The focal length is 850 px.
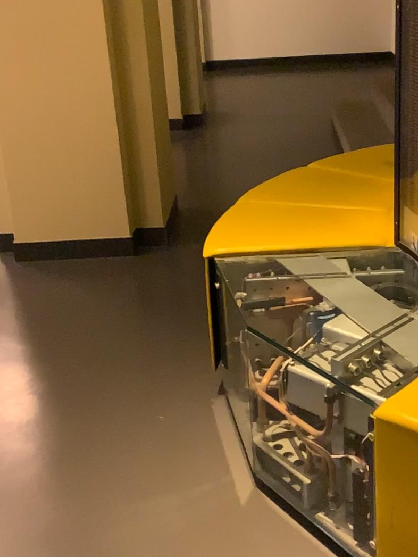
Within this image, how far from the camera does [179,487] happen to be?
235 cm

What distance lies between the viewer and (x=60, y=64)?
3.69 metres

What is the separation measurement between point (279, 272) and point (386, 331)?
52 cm

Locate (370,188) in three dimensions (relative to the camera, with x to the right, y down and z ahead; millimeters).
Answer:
(582, -324, 3001)

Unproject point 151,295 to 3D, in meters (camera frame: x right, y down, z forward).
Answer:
(-0.24, 0.07, 3.57)

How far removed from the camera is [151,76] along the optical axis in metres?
4.21

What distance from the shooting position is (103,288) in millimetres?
3676

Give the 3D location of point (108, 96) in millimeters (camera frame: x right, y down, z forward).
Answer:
(-443, -800, 3722)

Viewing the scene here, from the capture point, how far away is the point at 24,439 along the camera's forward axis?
262cm

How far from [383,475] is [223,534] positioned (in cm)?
55

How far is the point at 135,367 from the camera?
300 centimetres

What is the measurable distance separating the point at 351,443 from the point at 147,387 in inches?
42.0

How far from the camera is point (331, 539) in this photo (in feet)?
6.82

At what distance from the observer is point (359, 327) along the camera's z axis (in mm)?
2125

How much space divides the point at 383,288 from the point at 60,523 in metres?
1.05

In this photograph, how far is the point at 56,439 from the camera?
8.57 ft
